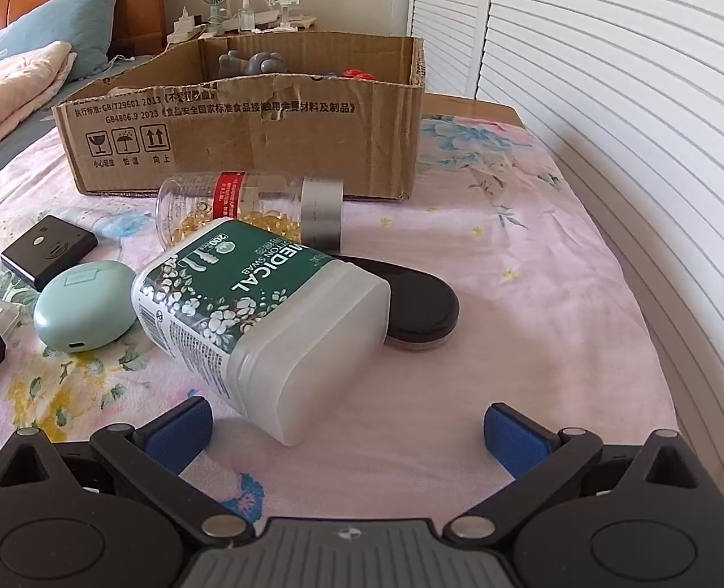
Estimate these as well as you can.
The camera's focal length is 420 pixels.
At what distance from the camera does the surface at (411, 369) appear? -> 17 centimeters.
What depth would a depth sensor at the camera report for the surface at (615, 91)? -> 36 centimeters.
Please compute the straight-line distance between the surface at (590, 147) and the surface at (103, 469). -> 53 centimeters.
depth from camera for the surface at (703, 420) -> 27 centimeters.
